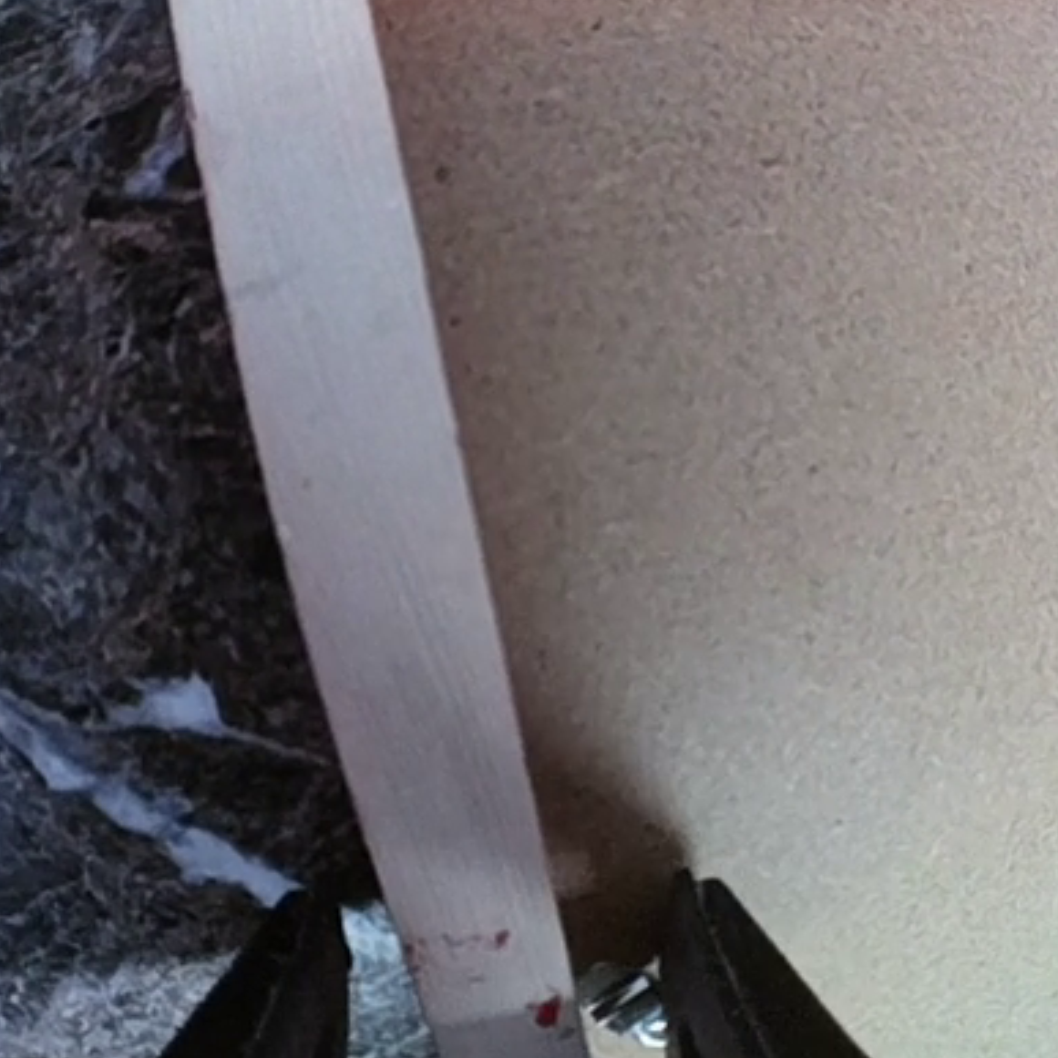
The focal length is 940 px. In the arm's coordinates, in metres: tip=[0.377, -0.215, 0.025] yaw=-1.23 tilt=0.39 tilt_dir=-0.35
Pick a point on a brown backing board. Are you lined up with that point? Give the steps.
Brown backing board: at (909, 304)
Spot straight below the gripper: (504, 927)
Offset right in the picture ≈ 0.046 m
Offset up in the picture ≈ 0.066 m
Picture right, in the arm's axes = (cos(yaw), sin(yaw)) = (cos(-1.23), sin(-1.23)) = (0.334, -0.942)
Picture up, in the arm's axes = (-sin(yaw), cos(yaw)) = (0.942, 0.334)
Move = offset right · picture right + offset up · picture up = 0.046 · (0.334, -0.942) + 0.066 · (0.942, 0.334) = (0.078, -0.021) m
Goal = tip + move = (0.377, -0.215) + (0.078, -0.021) = (0.455, -0.236) m
Length of the move = √(0.078² + (-0.021)²) = 0.081 m
Lined up (within 0.02 m)? 0.081 ≥ 0.02, so no
